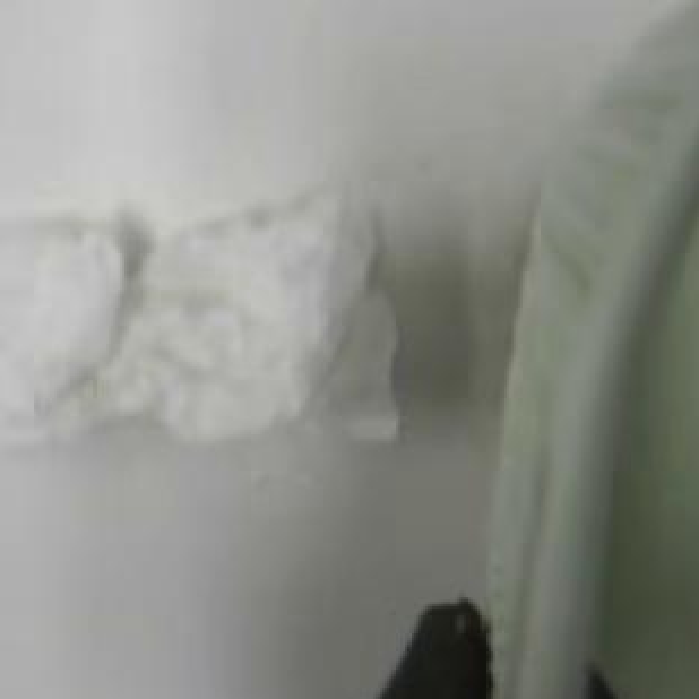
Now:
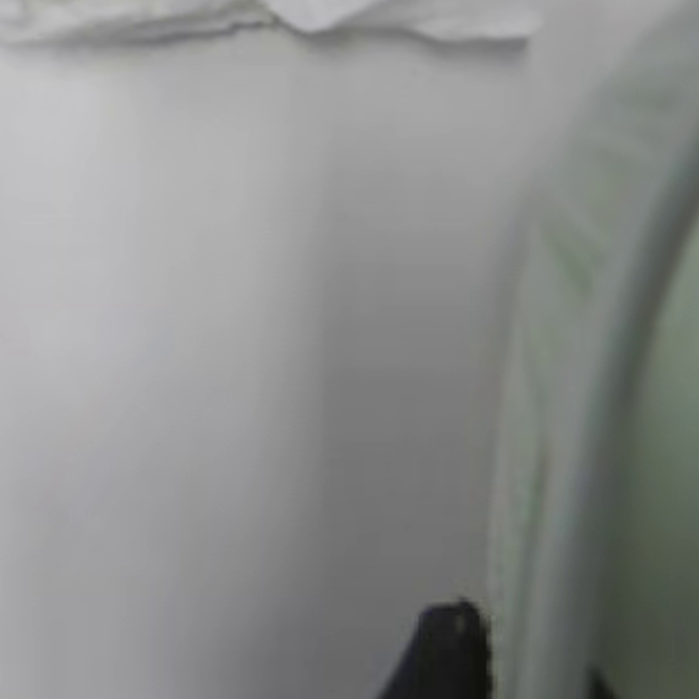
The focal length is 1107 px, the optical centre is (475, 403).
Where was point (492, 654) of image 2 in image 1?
on the gripper
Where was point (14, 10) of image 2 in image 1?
out of view
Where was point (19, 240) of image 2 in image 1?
out of view
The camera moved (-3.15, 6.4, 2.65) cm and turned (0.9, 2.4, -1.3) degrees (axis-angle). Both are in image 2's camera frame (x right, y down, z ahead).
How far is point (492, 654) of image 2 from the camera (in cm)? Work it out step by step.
Match in image 1: it moves with the camera, so can't triangulate
Depth by eye ≈ 10.8 cm
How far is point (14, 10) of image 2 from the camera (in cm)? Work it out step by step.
Match in image 1: out of view, so can't triangulate
Depth by eye ≈ 16.1 cm
